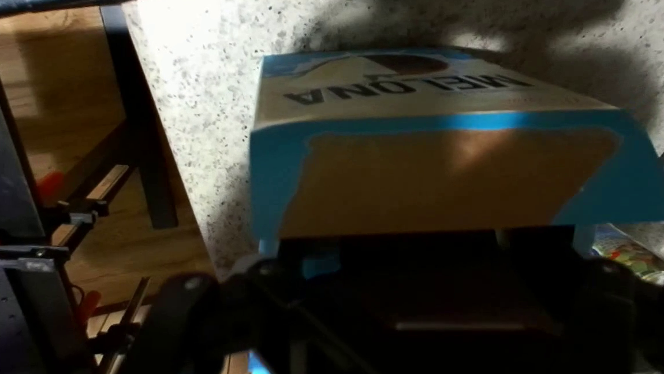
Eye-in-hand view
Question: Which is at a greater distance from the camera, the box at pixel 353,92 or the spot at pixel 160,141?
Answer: Probably the spot at pixel 160,141.

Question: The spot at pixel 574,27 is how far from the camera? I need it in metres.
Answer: Looks like 0.35 m.

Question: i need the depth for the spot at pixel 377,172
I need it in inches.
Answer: Its depth is about 5 in.

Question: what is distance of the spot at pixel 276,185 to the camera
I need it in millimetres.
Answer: That's 126 mm.

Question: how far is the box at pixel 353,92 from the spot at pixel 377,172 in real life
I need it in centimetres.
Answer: 7 cm

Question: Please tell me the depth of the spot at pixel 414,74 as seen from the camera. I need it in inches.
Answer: Close to 9 in.

